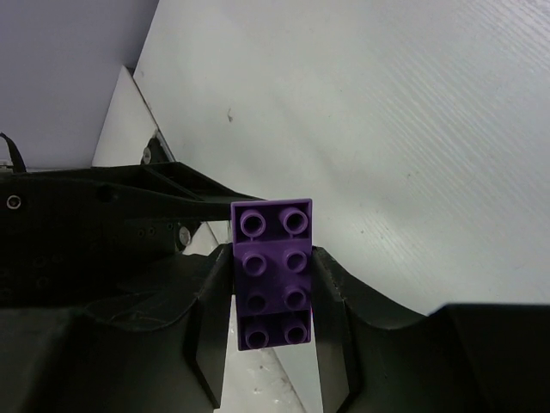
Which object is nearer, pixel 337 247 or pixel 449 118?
pixel 449 118

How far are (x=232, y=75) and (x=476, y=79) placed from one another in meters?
0.287

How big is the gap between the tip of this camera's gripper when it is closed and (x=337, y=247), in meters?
0.202

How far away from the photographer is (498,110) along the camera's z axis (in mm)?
237

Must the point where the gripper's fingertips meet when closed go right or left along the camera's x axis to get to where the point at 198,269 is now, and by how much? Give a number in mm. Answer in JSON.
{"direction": "left", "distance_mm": 24}

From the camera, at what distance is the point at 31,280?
0.492 ft

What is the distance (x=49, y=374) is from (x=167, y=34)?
1.989 feet

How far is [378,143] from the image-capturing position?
30.2cm

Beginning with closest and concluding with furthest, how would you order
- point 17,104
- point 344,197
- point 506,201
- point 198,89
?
1. point 506,201
2. point 344,197
3. point 198,89
4. point 17,104

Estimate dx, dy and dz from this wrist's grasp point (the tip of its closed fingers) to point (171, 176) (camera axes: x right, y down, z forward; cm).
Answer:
(-6.0, -3.8, 5.3)

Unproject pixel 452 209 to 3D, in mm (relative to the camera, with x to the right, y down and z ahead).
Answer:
(141, 3, 263)

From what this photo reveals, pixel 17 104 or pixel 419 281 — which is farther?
pixel 17 104

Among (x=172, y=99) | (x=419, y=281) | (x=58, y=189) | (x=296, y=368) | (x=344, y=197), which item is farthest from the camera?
(x=172, y=99)

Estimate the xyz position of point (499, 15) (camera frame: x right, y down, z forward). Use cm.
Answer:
(15.9, -13.2, 23.4)

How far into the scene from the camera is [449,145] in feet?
0.856

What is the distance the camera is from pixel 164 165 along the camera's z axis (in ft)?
0.673

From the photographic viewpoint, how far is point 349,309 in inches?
3.03

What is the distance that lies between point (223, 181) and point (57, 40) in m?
0.403

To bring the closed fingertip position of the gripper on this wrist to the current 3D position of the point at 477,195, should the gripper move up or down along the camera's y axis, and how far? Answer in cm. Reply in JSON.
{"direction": "up", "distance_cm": 2.8}

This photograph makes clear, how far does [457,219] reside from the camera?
10.23 inches

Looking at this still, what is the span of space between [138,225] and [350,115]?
0.717 feet

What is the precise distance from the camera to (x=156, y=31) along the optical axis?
22.29 inches

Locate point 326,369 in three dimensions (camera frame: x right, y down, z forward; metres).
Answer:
(0.016, 0.048, 0.098)

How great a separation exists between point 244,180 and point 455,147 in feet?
0.809

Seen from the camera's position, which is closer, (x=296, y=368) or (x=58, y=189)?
(x=58, y=189)

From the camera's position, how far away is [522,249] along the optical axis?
0.761 feet

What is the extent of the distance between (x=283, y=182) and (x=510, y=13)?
0.241 metres
